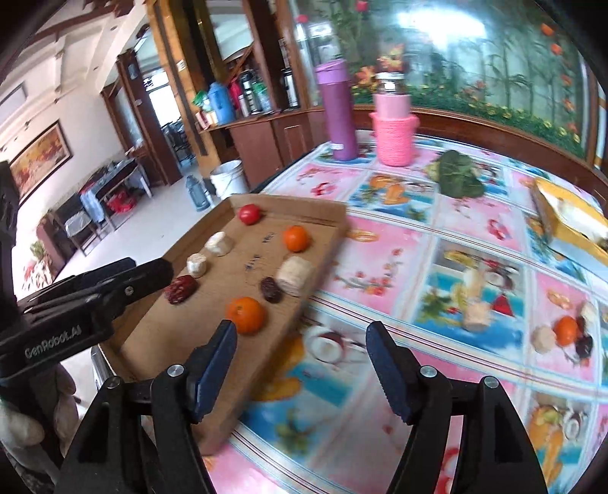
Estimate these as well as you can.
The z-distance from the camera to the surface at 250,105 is 147 cm.
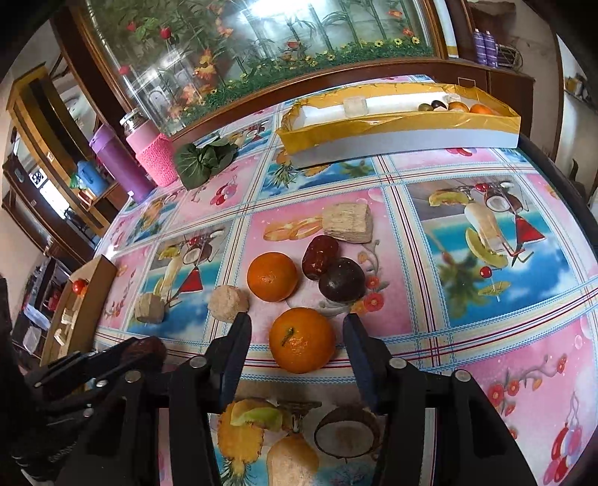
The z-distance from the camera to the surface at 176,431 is 4 cm.
